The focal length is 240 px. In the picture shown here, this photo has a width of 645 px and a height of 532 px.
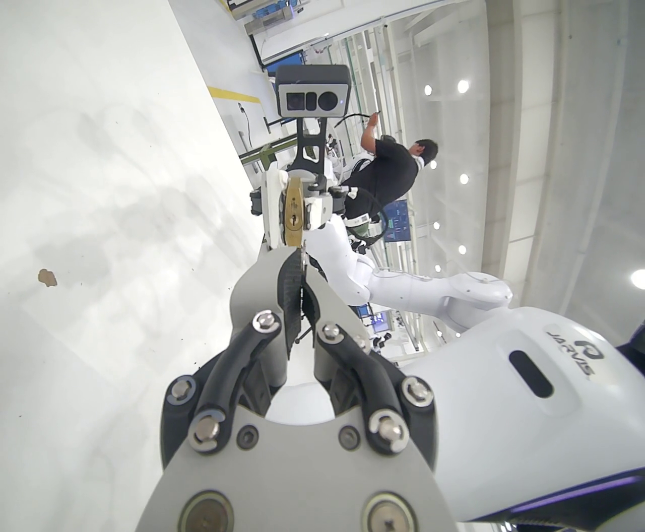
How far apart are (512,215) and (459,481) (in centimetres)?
413.2

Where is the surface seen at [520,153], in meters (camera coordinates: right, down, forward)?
(2.602, -1.383, 2.728)

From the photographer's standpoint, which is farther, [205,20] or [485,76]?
[485,76]

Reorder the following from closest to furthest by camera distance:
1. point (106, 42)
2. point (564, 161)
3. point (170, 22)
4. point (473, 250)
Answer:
point (106, 42), point (170, 22), point (564, 161), point (473, 250)

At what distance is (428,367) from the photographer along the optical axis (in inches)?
14.68

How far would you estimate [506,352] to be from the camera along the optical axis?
326 millimetres

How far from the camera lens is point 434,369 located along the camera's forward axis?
14.37 inches

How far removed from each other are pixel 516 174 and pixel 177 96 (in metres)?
3.922

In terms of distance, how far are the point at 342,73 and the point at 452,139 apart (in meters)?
4.966

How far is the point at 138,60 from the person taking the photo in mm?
321

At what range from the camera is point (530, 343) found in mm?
313

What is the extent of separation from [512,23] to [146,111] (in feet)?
13.492

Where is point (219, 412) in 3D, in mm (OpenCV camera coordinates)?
(-23, 38, 63)

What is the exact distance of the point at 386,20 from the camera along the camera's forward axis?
3.514 metres

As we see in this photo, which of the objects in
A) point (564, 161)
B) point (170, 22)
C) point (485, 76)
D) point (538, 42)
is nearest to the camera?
point (170, 22)

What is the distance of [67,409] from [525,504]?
0.467 m

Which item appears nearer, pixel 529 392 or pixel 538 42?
pixel 529 392

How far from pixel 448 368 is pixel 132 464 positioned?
39.8 centimetres

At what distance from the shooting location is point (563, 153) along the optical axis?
2.457 m

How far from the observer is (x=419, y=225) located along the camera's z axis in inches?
215.18

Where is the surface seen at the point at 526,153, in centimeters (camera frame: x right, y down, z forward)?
(267.8, -138.5, 272.1)

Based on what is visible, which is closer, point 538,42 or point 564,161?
point 538,42

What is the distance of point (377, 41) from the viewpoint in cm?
406.8
